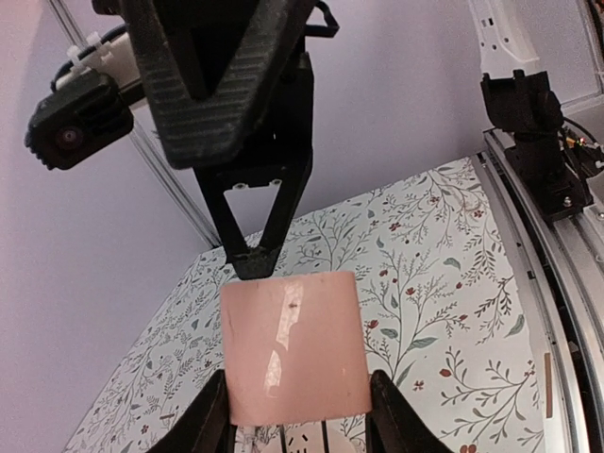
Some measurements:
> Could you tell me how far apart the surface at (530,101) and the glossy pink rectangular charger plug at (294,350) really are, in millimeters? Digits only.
351
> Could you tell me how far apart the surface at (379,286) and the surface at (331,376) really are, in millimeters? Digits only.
317
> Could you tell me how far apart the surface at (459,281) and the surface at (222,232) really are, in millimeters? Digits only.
269
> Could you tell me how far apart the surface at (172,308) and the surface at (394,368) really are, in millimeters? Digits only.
536
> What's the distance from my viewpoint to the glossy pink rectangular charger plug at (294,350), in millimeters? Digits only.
81
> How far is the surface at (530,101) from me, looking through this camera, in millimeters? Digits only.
267
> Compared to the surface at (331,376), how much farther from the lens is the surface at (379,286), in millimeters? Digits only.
302
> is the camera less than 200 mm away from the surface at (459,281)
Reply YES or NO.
NO
